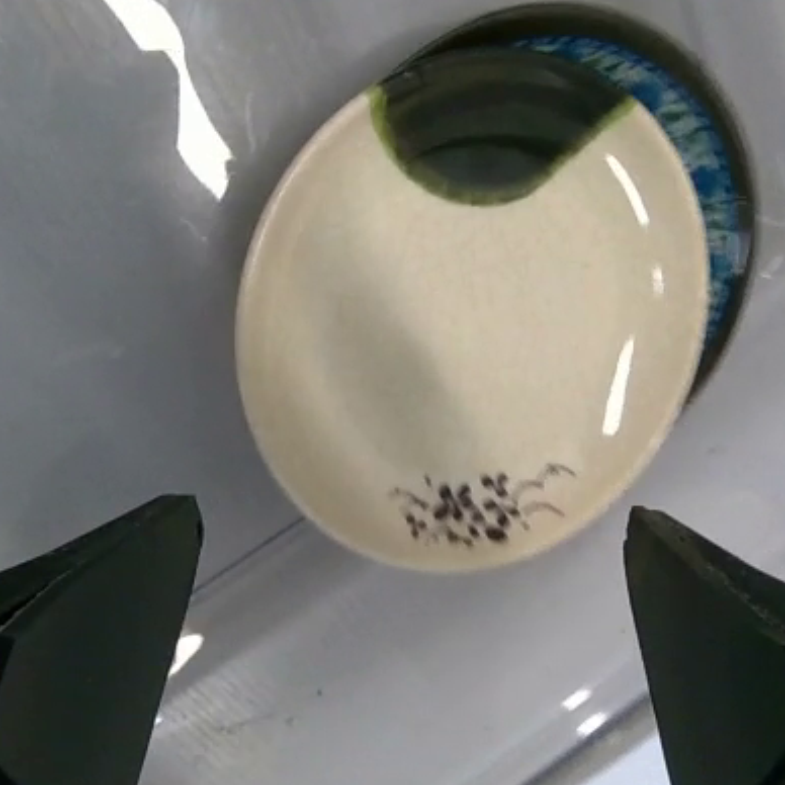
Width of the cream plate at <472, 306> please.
5.5in
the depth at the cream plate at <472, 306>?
9.4in
